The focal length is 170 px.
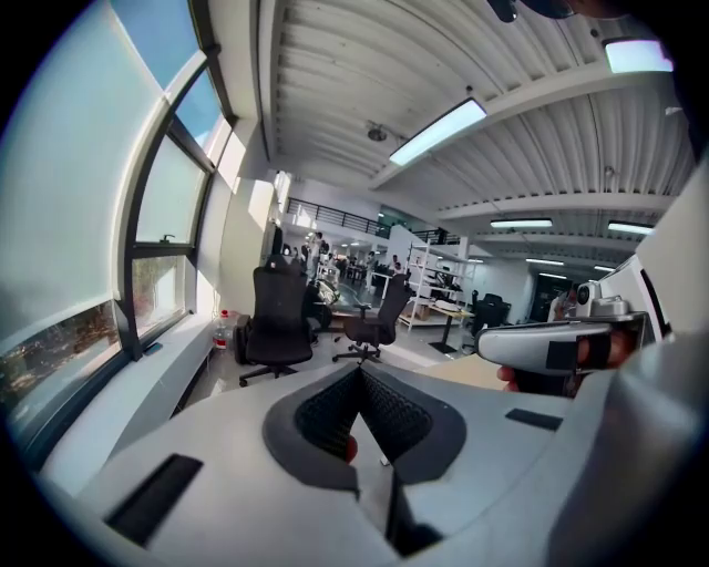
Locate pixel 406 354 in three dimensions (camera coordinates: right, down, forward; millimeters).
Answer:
(731, 1082, 2289)

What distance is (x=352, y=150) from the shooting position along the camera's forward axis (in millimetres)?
2055

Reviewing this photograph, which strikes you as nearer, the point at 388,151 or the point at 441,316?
the point at 388,151

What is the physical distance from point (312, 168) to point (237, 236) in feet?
6.086

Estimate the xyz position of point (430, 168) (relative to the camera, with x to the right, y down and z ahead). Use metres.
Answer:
(1.106, -1.678, 2.108)

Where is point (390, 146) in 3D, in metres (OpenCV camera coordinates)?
(0.455, -1.782, 1.847)

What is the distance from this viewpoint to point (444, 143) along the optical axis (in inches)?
49.44

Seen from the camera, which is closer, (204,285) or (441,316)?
(204,285)

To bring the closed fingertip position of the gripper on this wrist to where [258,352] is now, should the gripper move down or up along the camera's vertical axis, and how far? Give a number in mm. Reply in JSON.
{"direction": "down", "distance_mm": 454}

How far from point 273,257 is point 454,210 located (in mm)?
3519

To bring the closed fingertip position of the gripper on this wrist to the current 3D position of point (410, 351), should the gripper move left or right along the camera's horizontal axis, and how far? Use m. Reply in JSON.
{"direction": "right", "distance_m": 0.830}

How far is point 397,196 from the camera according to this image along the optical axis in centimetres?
307.9

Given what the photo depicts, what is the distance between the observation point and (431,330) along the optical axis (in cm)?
359.6

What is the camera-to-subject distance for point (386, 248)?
4.932 m

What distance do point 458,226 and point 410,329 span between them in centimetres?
283.9

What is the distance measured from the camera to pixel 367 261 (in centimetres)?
493.4

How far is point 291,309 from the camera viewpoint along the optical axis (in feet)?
4.823

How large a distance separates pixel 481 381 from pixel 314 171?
10.747 ft

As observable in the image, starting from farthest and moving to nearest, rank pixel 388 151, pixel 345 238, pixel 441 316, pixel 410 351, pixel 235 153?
1. pixel 345 238
2. pixel 441 316
3. pixel 410 351
4. pixel 388 151
5. pixel 235 153

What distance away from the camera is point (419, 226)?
4788 mm

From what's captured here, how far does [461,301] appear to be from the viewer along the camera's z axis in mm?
4401

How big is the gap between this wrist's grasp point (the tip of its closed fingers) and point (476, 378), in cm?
95.0

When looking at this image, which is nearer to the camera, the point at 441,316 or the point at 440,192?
the point at 440,192

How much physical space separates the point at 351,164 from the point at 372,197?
72.0 centimetres

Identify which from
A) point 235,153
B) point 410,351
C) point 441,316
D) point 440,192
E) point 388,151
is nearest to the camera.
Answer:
point 235,153

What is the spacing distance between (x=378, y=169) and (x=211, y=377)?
3.440 meters

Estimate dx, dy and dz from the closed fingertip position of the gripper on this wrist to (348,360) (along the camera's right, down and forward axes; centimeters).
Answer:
(-10.0, 90.1, 179.3)
